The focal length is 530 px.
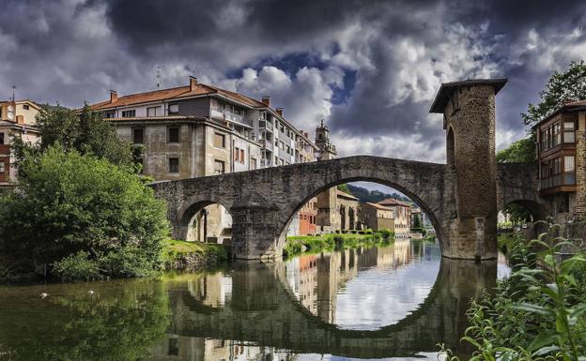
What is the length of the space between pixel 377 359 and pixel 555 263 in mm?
7869

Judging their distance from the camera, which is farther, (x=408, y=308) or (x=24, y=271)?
(x=24, y=271)

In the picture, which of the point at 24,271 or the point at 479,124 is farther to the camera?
the point at 479,124

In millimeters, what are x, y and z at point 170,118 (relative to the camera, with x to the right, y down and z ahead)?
(-8991, -4547, 39031)

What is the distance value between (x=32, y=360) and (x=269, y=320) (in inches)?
232

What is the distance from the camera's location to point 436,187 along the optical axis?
31.3 metres

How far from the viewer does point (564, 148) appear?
2911 cm

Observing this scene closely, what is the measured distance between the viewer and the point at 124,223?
2161 centimetres

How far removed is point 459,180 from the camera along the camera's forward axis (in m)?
30.7

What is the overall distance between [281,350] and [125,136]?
32451mm

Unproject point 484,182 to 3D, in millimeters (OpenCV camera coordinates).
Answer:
(10850, 107, 30203)

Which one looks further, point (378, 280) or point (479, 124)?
point (479, 124)

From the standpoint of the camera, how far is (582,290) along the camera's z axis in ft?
25.2

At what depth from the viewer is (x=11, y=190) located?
2261 cm

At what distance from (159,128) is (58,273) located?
20.0 metres

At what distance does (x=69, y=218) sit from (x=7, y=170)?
23.9 metres

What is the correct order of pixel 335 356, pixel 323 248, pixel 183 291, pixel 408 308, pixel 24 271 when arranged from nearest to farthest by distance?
pixel 335 356
pixel 408 308
pixel 183 291
pixel 24 271
pixel 323 248

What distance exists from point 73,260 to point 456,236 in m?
20.6

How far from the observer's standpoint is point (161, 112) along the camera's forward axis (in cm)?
4772

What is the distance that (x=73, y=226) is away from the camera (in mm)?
20609

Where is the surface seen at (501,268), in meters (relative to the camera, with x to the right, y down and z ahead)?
(10.60, 4.48, 27.00)

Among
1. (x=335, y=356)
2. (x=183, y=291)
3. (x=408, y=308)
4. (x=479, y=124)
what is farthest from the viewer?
(x=479, y=124)

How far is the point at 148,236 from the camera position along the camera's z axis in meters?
22.6
